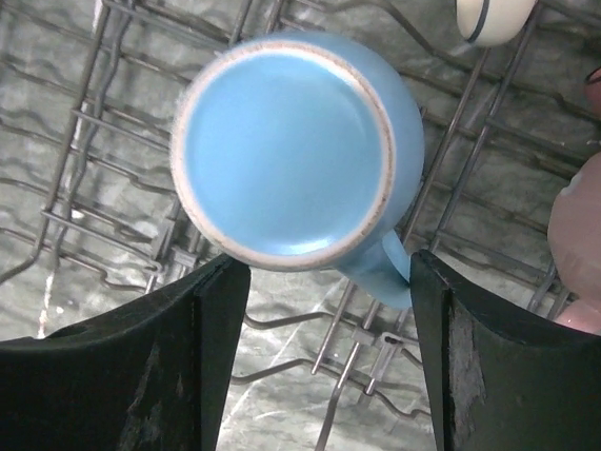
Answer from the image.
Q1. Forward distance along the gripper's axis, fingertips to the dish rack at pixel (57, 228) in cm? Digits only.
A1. 5.7

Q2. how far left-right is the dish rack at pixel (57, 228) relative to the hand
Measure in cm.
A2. 16.2 left

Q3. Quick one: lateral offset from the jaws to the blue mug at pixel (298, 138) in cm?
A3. 0.8 left

